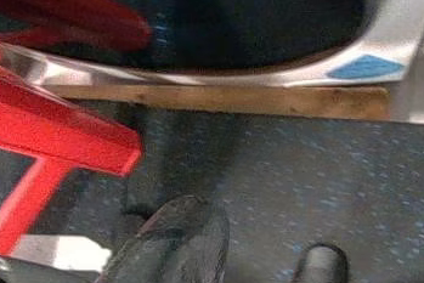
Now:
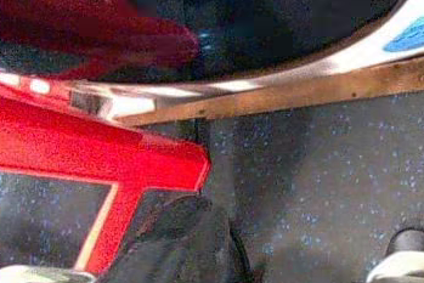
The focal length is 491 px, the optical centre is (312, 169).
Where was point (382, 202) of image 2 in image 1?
[301, 216]
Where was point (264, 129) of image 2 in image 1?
[201, 127]
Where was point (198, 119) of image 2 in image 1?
[136, 105]
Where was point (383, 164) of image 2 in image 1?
[308, 181]
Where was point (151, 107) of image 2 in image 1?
[87, 81]
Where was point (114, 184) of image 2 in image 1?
[41, 158]
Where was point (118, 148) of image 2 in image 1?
[52, 125]
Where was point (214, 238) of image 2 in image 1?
on the gripper
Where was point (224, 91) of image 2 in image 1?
[167, 81]
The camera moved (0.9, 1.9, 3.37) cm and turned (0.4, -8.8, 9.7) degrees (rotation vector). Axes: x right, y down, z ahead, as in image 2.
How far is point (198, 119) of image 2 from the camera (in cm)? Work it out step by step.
Same point in image 1: (136, 105)
Lens distortion: small
Without the rotation = (136, 105) rotated by (-0.4, 8.8, -9.7) degrees = (210, 134)
Parallax in y = 134 - 119 = 15 px
Pixels from centre = 134 - 169 = -35 px
Depth = (focal length * move down - pixels from centre * move ahead) / parallax = (491 * 1.9 - (-35) * 3.37) / 15 = (932.9 - (-117.95)) / 15 = 1050.85 / 15 = 70.1 cm
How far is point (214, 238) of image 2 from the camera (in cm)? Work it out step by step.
Same point in image 1: it moves with the camera, so can't triangulate
Depth ≈ 8.8 cm
